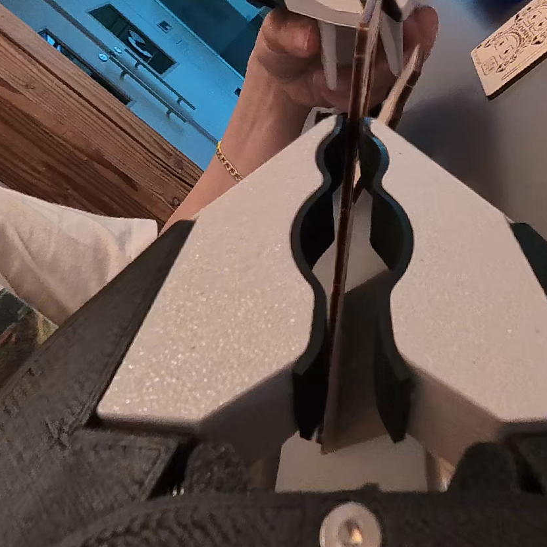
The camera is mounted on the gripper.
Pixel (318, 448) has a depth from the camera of 231 millimeters.
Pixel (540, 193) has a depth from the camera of 204 millimeters.
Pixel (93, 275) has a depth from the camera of 476 millimeters.
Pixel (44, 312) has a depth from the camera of 461 millimeters.
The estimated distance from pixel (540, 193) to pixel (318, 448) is 138 millimeters.
